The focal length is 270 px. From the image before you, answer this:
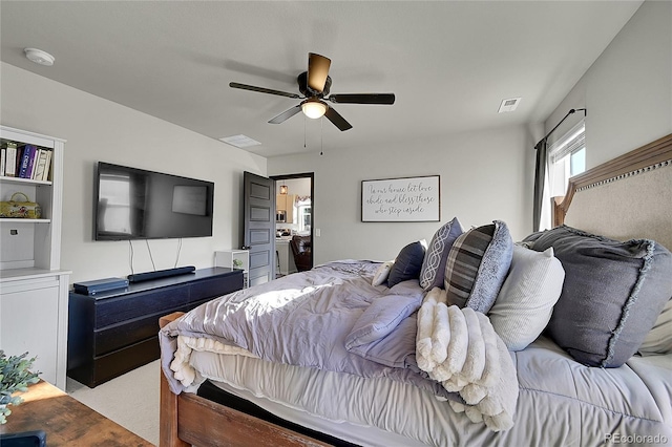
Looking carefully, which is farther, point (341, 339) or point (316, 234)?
point (316, 234)

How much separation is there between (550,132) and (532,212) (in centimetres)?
97

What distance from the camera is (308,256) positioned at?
19.3ft

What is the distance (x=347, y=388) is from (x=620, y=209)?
1727 mm

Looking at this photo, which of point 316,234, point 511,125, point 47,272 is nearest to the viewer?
point 47,272

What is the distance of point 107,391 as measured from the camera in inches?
80.7

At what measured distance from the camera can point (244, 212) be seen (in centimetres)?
430

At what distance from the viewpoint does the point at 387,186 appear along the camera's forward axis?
405 centimetres

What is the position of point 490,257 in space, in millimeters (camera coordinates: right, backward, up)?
(658, -1146, -145)

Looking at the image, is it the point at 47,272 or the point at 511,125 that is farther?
the point at 511,125

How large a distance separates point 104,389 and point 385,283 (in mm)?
2306

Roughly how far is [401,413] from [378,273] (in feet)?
3.64

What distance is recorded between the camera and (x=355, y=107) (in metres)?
2.87

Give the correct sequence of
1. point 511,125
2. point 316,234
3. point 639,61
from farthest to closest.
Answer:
1. point 316,234
2. point 511,125
3. point 639,61

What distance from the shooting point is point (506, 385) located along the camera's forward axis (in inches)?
30.4

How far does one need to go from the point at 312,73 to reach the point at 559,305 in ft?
6.10

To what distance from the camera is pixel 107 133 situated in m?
2.78

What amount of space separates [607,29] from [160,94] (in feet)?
11.7

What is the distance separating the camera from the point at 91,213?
2.66 metres

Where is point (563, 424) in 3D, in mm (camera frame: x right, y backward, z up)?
(645, -766, -570)

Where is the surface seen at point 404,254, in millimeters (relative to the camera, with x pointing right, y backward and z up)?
(500, -1964, -225)

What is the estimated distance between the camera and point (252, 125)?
3436 mm

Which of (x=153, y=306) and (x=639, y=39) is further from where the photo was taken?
(x=153, y=306)
